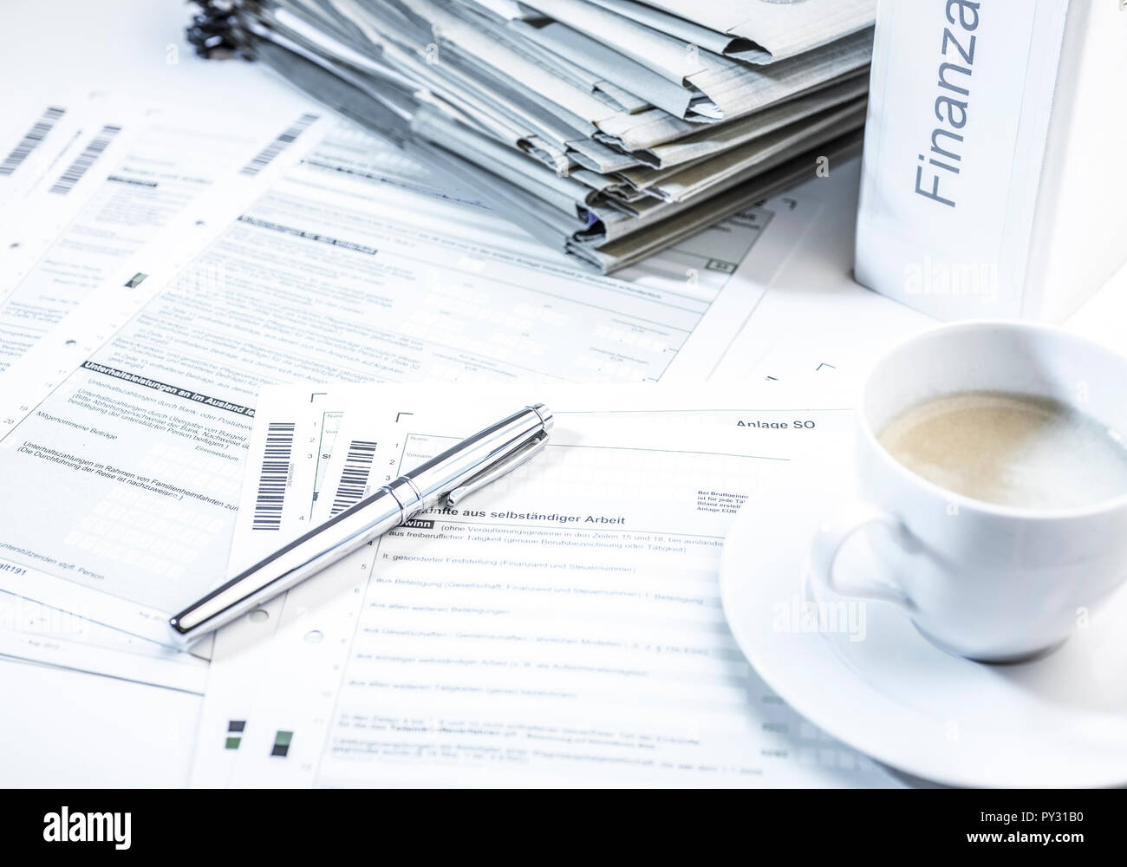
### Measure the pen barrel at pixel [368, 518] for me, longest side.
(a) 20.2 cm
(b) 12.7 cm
(b) 12.7 cm

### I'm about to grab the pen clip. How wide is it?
0.4 cm

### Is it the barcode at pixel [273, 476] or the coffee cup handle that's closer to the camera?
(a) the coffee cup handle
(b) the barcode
(a) the coffee cup handle

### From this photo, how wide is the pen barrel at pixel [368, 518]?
1.1 cm

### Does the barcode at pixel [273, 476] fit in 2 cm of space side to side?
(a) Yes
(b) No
(a) Yes

